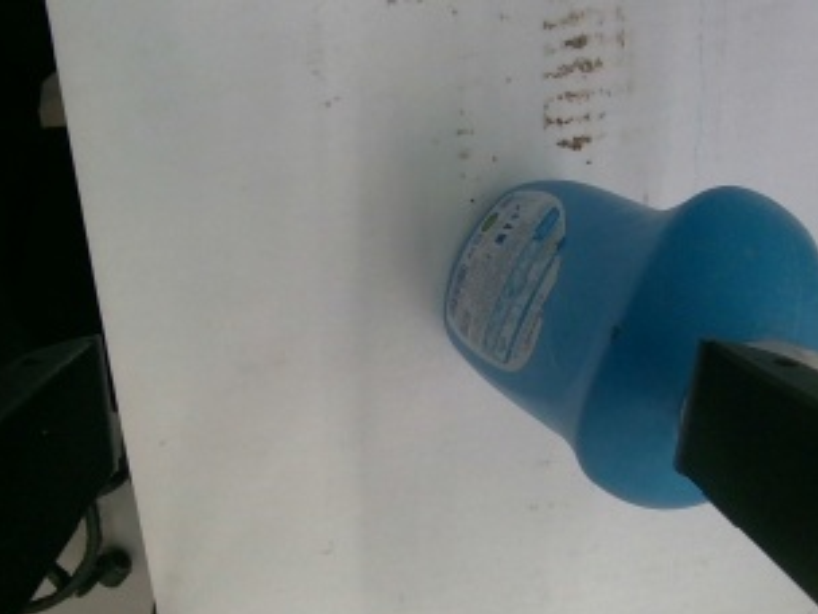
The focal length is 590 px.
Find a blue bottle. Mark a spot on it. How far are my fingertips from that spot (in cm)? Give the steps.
Where the fingertips would meet: at (384, 356), depth ≈ 11.2 cm
Blue bottle: at (598, 278), depth ≈ 16.1 cm
Forward = object depth - fingertip depth = 16.1 - 11.2 = 4.9 cm
Right of the fingertips ≈ 6.3 cm
Down from the fingertips ≈ -1.9 cm
Total distance = √(forward² + right² + down²) = √(4.9² + 6.3² + (-1.9)²) = 8.2 cm
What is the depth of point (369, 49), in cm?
26.7
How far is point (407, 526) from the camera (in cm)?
32.3
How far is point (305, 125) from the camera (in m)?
0.273
